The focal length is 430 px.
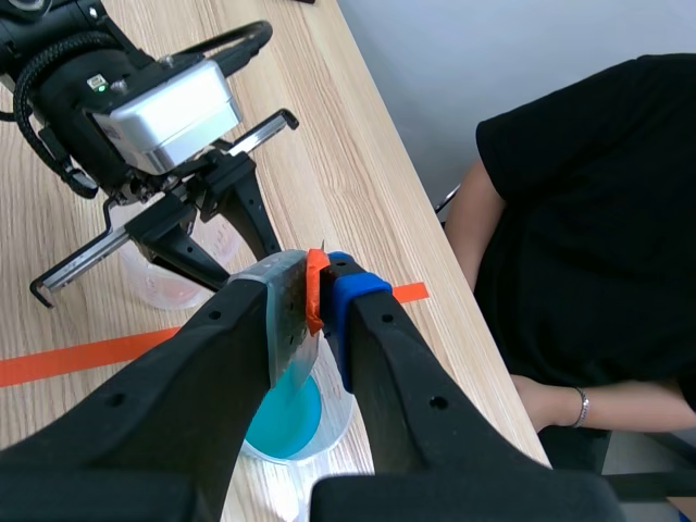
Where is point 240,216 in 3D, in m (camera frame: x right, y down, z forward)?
(-0.064, -0.024, 0.241)

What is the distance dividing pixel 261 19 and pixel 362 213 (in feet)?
1.099

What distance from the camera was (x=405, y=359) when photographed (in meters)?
0.076

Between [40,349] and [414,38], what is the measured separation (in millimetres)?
757

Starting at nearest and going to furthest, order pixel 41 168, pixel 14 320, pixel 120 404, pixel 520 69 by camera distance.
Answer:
pixel 120 404 < pixel 14 320 < pixel 41 168 < pixel 520 69

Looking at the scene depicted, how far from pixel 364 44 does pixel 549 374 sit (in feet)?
2.223

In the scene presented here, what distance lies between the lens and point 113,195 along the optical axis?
224 mm

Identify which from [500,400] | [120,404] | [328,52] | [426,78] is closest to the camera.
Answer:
[120,404]

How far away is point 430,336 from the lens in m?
0.465

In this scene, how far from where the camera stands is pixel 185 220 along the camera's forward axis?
220 mm

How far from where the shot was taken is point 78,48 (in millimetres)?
210

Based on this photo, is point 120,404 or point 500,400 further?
point 500,400

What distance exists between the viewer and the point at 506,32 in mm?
732

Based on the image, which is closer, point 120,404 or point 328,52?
point 120,404

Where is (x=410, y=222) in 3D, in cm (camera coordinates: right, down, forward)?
(7.0, -4.5, 53.4)

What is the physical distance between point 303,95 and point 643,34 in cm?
55.7

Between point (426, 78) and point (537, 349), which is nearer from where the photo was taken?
point (537, 349)

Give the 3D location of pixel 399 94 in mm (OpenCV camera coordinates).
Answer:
(93, -342, 881)

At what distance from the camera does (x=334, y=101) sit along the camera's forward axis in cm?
58.3

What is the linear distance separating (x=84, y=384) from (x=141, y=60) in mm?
239

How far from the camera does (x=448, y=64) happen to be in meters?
0.805

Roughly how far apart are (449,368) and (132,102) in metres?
0.396

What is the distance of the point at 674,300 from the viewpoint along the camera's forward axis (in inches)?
20.89
